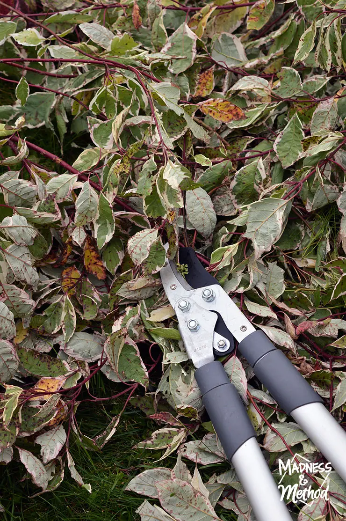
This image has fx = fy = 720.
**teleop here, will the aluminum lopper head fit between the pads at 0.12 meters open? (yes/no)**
Yes.

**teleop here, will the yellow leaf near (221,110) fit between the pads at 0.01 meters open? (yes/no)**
No.

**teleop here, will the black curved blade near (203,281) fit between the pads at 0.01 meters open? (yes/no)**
No.

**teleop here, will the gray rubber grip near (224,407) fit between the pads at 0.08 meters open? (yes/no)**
Yes.

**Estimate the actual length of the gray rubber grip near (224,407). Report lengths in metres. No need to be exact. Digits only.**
0.10

